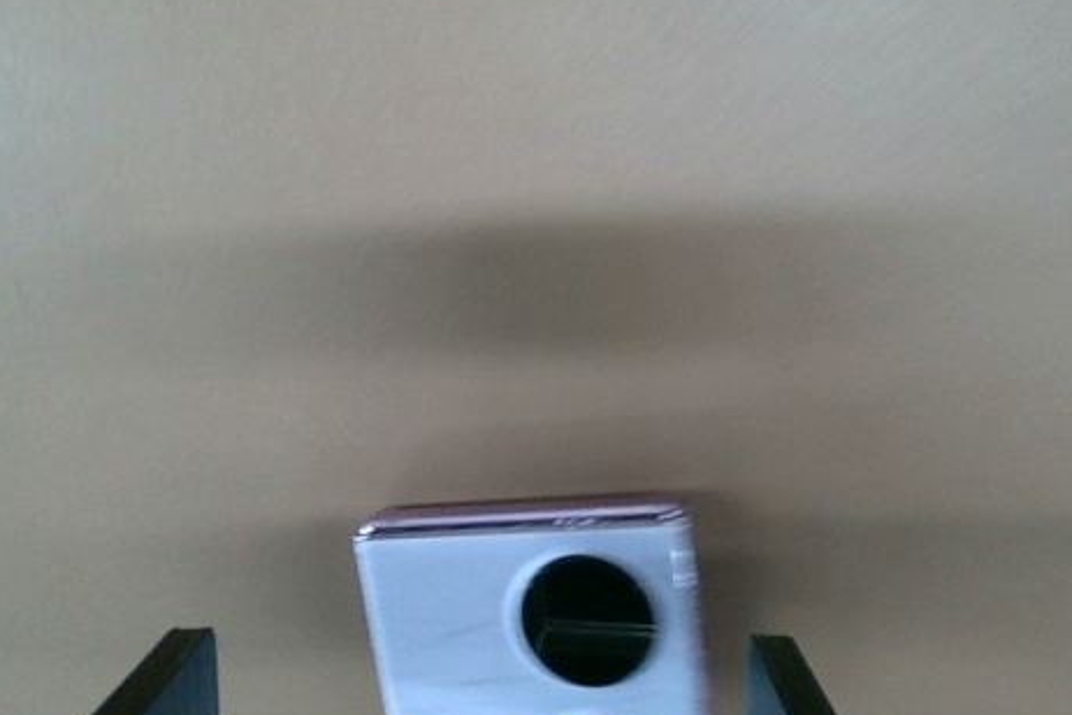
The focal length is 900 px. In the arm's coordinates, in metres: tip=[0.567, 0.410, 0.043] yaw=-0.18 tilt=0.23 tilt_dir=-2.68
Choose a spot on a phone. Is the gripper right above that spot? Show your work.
Phone: at (539, 679)
Where the gripper would land: (519, 572)
Error right in the image ≈ 0.005 m
Error up in the image ≈ -0.026 m
Image right, in the arm's axes = (cos(yaw), sin(yaw)) = (cos(-0.18), sin(-0.18)) = (0.984, -0.179)
Image up, in the arm's axes = (-sin(yaw), cos(yaw)) = (0.179, 0.984)
Move = error right × image right + error up × image up = 0.005 × (0.984, -0.179) + (-0.026) × (0.179, 0.984) = (0.000, -0.026) m
Target = tip + move = (0.567, 0.410) + (0.000, -0.026) = (0.567, 0.384) m
Length of the move = √(0.000² + (-0.026)²) = 0.026 m
Lined up (within 0.02 m)? 0.026 ≥ 0.02, so no
